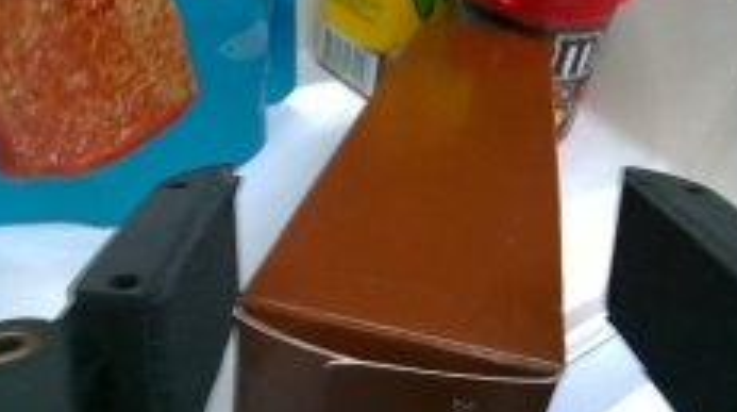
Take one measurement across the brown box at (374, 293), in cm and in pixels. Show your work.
Physical span ≈ 4.0 cm
Endpoints: (251, 287), (560, 303)
Span in the image = √((560 - 251)² + (303 - 287)²) = 309 px
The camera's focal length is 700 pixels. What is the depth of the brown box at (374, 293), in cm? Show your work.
Depth = focal length × physical span / span in the image = 700 × 4.0 / 309 = 9.1 cm
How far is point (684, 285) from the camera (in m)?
0.086
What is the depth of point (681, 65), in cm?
28.0
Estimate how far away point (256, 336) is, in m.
0.084
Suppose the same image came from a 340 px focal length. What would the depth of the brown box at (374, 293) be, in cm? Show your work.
Depth = focal length × physical span / span in the image = 340 × 4.0 / 309 = 4.4 cm
